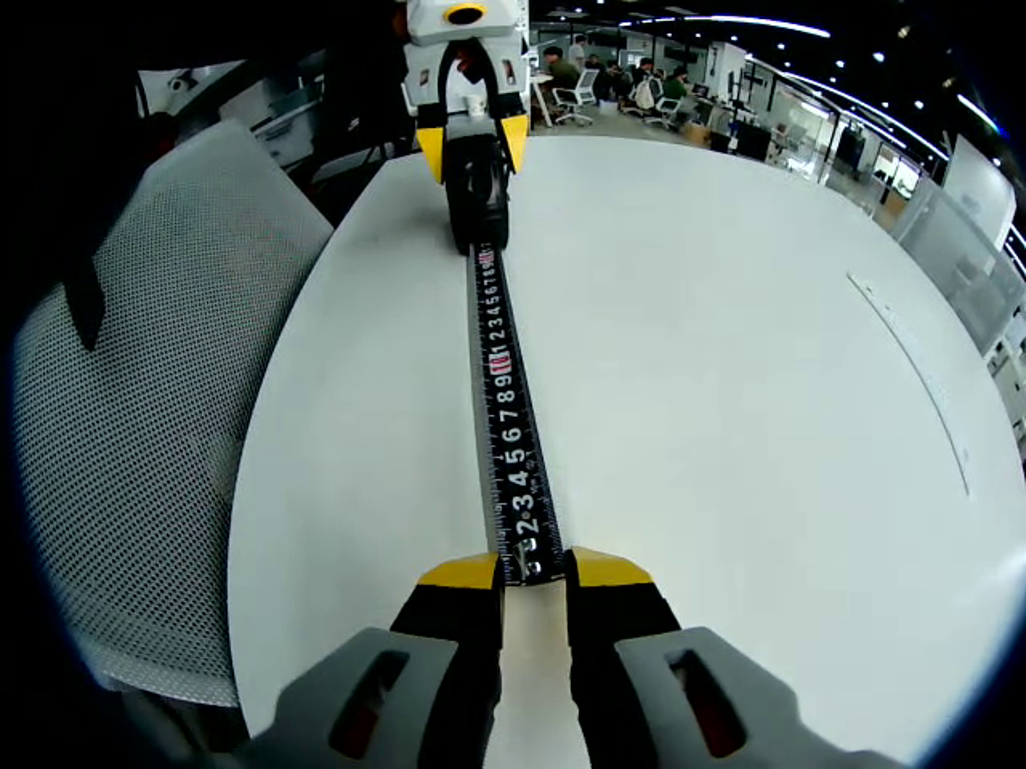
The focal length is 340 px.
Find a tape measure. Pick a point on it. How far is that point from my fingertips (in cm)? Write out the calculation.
Where the fingertips would meet: at (535, 548), depth ≈ 12.5 cm
Tape measure: at (518, 497), depth ≈ 12.6 cm
Forward = object depth - fingertip depth = 12.6 - 12.5 = 0.1 cm
Right of the fingertips ≈ -0.6 cm
Down from the fingertips ≈ -2.2 cm
Distance = sqrt(forward^2 + right^2 + down^2) = sqrt(0.1^2 + (-0.6)^2 + (-2.2)^2) = 2.3 cm
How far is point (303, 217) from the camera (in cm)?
27.1
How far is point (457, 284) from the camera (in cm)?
22.5
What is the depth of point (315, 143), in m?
0.807
